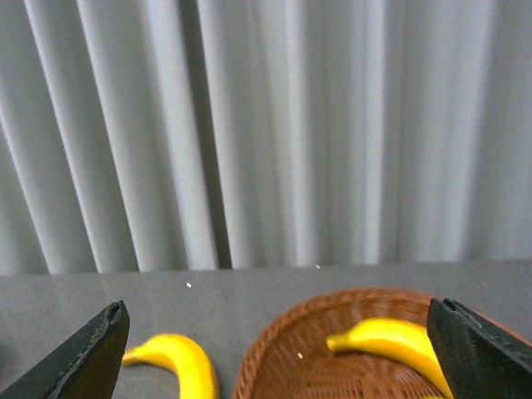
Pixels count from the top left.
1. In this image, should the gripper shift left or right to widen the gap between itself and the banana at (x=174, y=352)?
Right.
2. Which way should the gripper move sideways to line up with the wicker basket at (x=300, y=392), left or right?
Right.
